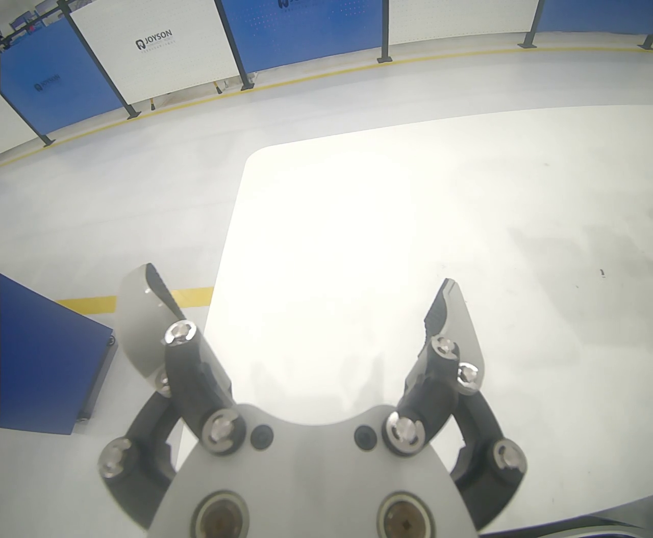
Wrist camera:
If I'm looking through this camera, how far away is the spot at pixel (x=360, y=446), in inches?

About 2.4 in.

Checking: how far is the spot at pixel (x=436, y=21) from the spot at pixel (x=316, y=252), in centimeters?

About 322.3 cm.

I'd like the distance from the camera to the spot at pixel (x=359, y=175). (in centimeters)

About 42.6 cm.

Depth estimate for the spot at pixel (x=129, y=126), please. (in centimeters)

About 283.6 cm.

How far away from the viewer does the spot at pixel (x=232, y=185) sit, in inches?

About 67.8 in.

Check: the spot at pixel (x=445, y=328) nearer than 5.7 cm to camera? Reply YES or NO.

NO.

